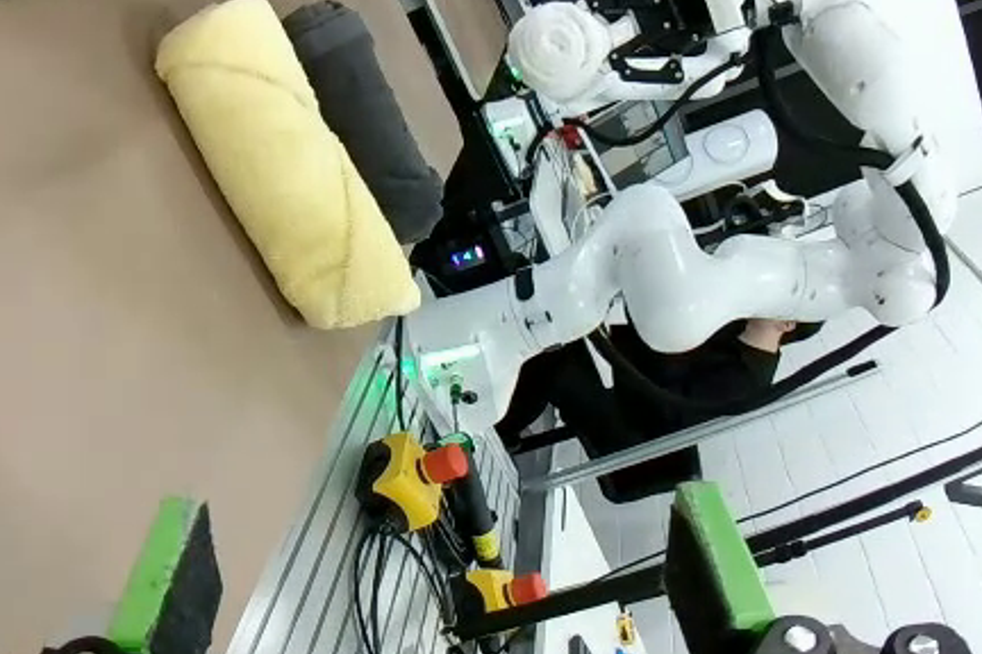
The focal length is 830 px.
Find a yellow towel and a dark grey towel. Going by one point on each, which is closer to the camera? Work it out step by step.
Yellow towel: pixel (287, 178), depth ≈ 47.4 cm
Dark grey towel: pixel (328, 32), depth ≈ 60.8 cm
Depths: 47.4 < 60.8
Answer: yellow towel
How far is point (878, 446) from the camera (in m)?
2.85
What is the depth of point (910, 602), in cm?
225.9
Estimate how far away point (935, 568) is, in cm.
230.4
